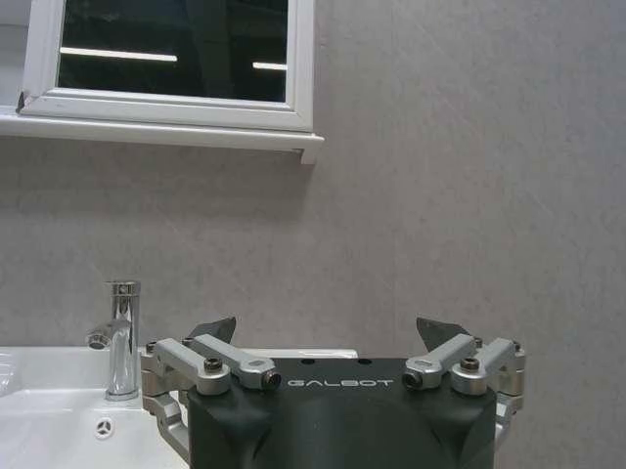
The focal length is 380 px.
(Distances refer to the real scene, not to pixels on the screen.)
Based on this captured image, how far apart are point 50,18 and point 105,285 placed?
0.458 meters

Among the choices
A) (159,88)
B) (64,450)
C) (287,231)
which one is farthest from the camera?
(287,231)

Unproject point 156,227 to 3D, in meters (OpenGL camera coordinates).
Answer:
(-0.282, 0.018, -0.710)

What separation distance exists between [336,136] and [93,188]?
1.556 ft

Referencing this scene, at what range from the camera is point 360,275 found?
2.430 feet

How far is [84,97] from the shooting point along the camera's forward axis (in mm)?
613

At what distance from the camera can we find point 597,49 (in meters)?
0.843

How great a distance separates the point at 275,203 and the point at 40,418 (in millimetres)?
498

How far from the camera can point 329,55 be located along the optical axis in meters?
0.784

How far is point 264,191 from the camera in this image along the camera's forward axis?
0.739 metres

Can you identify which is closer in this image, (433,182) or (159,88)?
(159,88)

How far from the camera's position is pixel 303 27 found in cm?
66.6

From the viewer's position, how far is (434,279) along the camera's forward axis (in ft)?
2.473

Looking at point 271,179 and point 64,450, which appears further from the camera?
point 271,179

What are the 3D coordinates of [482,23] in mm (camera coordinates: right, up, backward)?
(383, 467, -826)

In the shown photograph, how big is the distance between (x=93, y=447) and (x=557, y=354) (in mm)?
837

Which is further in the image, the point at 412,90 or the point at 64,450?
the point at 412,90

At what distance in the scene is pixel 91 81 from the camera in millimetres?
629

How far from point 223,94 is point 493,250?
1.968ft

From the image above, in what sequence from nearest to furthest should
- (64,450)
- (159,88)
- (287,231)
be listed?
(64,450) → (159,88) → (287,231)

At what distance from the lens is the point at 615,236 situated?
31.32 inches

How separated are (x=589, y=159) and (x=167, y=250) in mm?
892

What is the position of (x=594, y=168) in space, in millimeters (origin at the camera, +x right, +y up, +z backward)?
(615, 147, -809)
